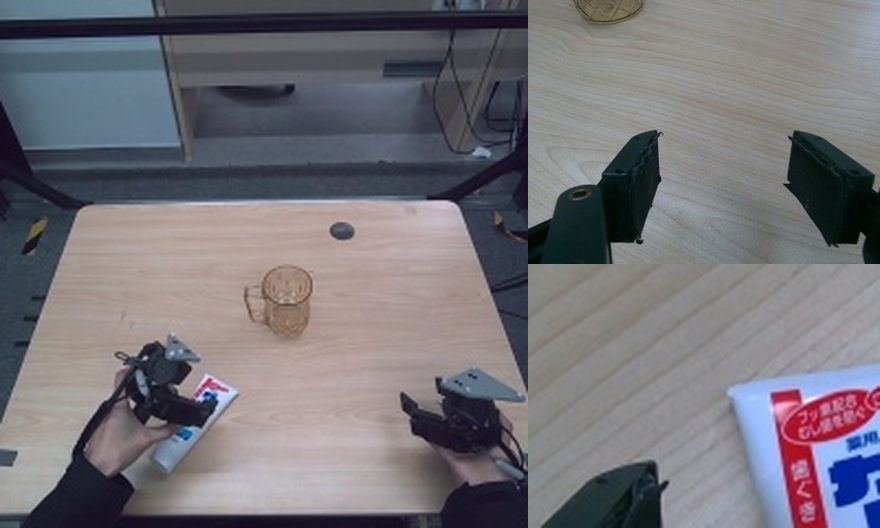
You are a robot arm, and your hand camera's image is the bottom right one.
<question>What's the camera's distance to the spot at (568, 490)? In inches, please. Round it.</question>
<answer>Around 6 in.</answer>
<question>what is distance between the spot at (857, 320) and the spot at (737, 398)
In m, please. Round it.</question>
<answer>Around 0.04 m.</answer>
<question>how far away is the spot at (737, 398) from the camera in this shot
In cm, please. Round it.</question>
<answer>Around 15 cm.</answer>
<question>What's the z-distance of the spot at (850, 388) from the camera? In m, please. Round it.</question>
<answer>Around 0.14 m.</answer>
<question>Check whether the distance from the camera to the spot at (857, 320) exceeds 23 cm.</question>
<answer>No.</answer>
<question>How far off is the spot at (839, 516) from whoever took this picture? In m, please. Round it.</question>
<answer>Around 0.12 m.</answer>
